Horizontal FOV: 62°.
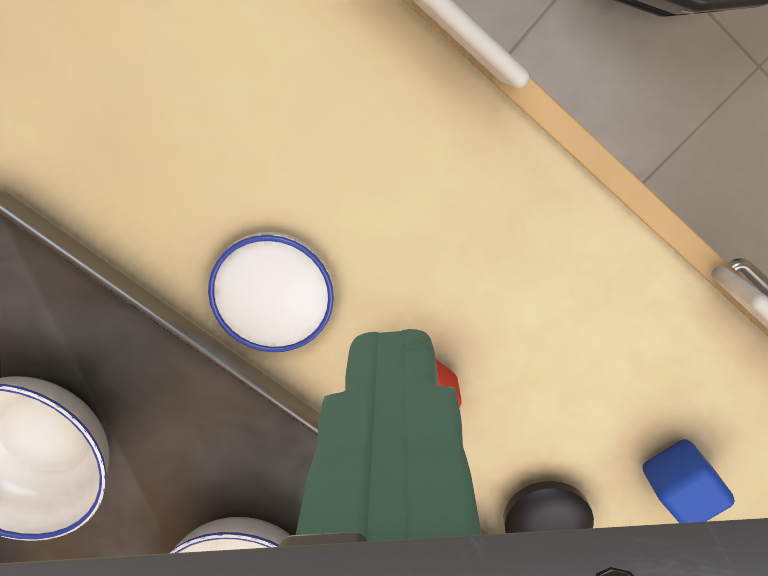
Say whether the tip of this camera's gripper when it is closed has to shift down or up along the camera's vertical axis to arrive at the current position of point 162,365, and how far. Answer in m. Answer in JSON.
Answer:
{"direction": "down", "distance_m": 0.046}

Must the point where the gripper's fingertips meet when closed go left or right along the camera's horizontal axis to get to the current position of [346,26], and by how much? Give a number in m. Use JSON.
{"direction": "left", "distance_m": 0.029}

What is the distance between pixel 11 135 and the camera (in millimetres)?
477

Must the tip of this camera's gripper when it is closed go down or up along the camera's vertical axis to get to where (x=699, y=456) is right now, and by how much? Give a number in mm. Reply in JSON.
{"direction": "down", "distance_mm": 121}

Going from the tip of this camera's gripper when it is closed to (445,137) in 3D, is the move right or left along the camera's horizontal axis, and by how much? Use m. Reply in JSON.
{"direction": "right", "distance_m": 0.043}

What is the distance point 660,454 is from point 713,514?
6.0cm

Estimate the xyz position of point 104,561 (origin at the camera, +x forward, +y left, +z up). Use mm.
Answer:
(75, 33, -32)

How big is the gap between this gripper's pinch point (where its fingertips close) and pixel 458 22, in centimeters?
28.3

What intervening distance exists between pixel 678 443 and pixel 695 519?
62 millimetres

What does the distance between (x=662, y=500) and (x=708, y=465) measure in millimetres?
47

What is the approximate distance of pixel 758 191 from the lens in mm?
1364

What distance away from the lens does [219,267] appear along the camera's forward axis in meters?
0.501

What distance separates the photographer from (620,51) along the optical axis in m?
1.268

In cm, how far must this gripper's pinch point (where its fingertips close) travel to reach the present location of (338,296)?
35.9

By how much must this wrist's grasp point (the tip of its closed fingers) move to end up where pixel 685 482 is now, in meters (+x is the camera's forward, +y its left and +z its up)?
(0.360, -0.245, -0.140)

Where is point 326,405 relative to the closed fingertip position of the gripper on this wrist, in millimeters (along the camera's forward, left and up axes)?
(-35, 14, -4)

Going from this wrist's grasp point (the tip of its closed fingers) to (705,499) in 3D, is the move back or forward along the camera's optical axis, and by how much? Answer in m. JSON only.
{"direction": "forward", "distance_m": 0.362}

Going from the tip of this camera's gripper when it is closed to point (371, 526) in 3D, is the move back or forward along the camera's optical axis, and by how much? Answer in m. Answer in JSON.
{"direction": "back", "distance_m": 0.068}

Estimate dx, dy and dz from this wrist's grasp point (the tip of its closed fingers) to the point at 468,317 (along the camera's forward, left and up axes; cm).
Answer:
(36.2, -6.7, -0.4)

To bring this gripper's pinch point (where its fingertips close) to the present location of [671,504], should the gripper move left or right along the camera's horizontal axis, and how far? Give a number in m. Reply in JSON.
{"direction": "right", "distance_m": 0.236}
